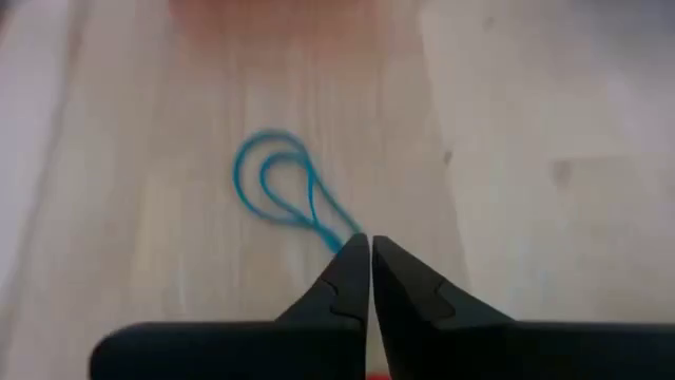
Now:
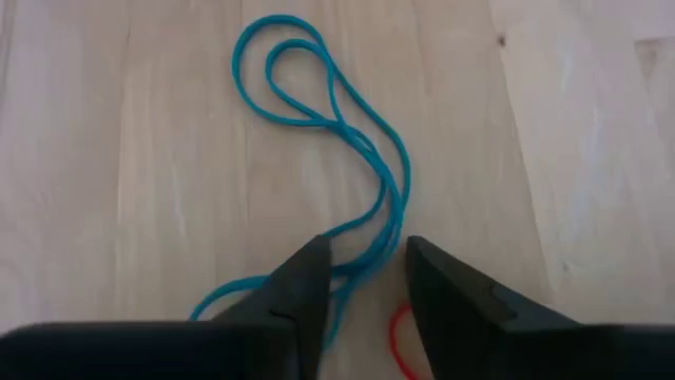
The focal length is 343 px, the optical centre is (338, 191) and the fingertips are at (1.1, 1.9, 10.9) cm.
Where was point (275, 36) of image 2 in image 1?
[269, 146]
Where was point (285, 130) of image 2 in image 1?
[272, 225]
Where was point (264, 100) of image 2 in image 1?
[257, 200]
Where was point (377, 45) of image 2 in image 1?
[348, 160]
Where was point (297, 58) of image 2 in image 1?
[285, 167]
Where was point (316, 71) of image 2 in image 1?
[299, 178]
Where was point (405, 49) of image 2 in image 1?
[371, 163]
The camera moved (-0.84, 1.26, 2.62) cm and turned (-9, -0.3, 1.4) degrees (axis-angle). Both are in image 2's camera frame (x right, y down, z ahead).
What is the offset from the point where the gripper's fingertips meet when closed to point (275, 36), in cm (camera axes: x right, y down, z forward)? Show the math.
In image 1: (269, 146)
Lens distortion: small
Corrected for the turn = (269, 146) rotated by (9, 0.3, -1.4) degrees = (267, 91)
Shift in y = 91 - 36 = 55 px
Pixels from centre = 91 - 191 = -100 px
Depth = (focal length * move down - pixels from centre * move ahead) / shift = (343 * 1.26 - (-100) * 2.62) / 55 = (432.18 - (-262)) / 55 = 694.18 / 55 = 12.6 cm
Right of the camera = (x - centre x) * depth / focal length = (275 - 338) * 12.6 / 343 = -2.3 cm
Down from the camera = (y - centre y) * depth / focal length = (36 - 191) * 12.6 / 343 = -5.7 cm
Offset = (right, down, depth) - fingertips = (-2.3, -5.7, 12.6) - (1.1, 1.9, 10.9) = (-3.4, -7.6, 1.7) cm
Between the fingers? no
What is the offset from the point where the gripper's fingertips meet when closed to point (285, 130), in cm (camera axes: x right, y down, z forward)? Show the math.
In image 1: (272, 225)
Lens distortion: small
Corrected for the turn = (272, 225) rotated by (9, 0.3, -1.4) degrees = (274, 173)
Shift in y = 173 - 130 = 43 px
Pixels from centre = 173 - 191 = -18 px
Depth = (focal length * move down - pixels from centre * move ahead) / shift = (343 * 1.26 - (-18) * 2.62) / 43 = (432.18 - (-47.16)) / 43 = 479.34 / 43 = 11.1 cm
Right of the camera = (x - centre x) * depth / focal length = (285 - 338) * 11.1 / 343 = -1.7 cm
Down from the camera = (y - centre y) * depth / focal length = (130 - 191) * 11.1 / 343 = -2.0 cm
Offset = (right, down, depth) - fingertips = (-1.7, -2.0, 11.1) - (1.1, 1.9, 10.9) = (-2.8, -3.9, 0.2) cm
Between the fingers? no
